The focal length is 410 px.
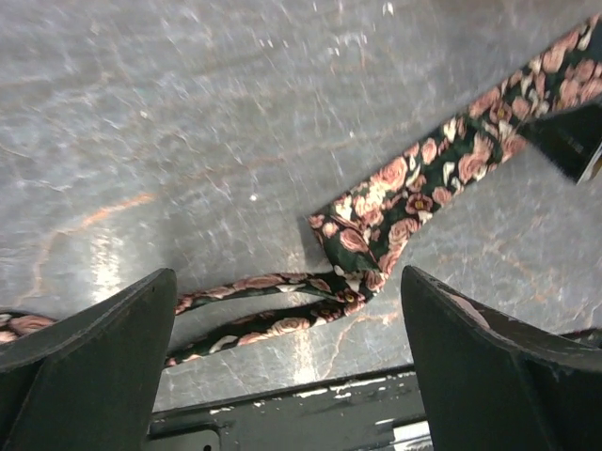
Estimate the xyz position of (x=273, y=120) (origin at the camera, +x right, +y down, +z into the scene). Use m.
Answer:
(-0.024, -0.088, 0.341)

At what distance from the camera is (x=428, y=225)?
0.38 m

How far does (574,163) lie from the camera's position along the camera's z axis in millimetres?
321

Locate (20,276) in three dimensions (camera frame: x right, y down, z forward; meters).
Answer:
(-0.200, 0.036, 0.283)

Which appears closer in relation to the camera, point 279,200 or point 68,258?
point 68,258

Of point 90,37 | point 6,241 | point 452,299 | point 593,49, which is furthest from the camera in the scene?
point 593,49

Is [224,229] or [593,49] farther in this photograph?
[593,49]

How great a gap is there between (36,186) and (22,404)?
274 mm

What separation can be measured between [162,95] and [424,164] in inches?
9.30

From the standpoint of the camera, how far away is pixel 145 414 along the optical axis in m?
0.12

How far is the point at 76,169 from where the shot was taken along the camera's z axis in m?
0.30

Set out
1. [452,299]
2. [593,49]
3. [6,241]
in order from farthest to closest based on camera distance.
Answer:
[593,49] > [6,241] > [452,299]

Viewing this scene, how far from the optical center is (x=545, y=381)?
6.5 centimetres

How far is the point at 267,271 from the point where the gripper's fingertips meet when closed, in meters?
0.19

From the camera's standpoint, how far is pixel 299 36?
13.81 inches

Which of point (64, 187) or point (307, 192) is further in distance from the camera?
point (307, 192)

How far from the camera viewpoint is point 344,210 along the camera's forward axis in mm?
354

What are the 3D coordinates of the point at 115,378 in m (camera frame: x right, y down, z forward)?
(-0.045, 0.037, 0.096)

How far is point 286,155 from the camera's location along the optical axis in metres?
0.34

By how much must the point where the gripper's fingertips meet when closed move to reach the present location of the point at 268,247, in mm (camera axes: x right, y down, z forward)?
(-22, -1, 188)

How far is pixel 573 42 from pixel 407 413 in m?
0.42

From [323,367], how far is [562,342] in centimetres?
28.5

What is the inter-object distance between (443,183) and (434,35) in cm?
14.6

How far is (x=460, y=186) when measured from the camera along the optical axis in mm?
380

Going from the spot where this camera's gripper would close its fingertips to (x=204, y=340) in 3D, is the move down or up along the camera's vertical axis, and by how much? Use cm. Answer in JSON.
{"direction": "down", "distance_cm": 6.8}

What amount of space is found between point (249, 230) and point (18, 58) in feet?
0.69

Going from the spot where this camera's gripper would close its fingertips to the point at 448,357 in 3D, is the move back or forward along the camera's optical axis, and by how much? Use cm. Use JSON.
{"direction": "back", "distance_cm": 4.4}
